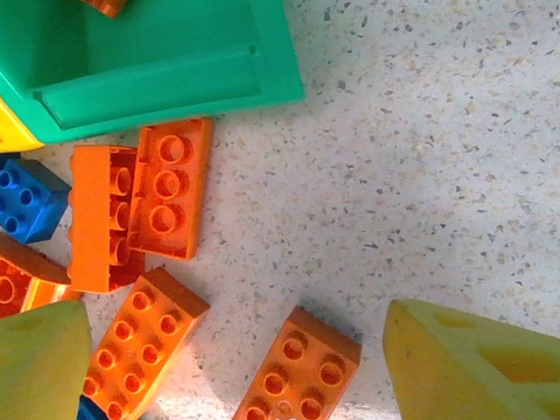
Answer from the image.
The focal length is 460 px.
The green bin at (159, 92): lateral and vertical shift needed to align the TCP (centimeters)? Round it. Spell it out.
Left by three centimetres, up by one centimetre
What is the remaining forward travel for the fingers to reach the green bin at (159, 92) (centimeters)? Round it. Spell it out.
Ten centimetres
